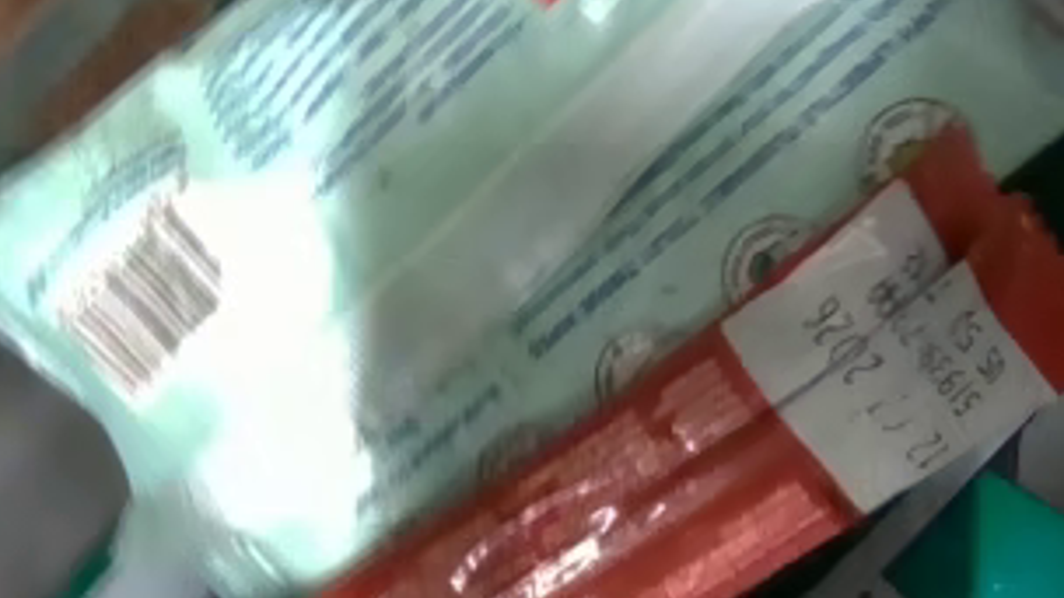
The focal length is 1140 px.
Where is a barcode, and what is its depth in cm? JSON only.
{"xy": [145, 302], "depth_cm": 13.1}
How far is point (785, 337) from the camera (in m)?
0.121
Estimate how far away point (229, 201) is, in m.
0.127
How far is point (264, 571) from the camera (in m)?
0.141
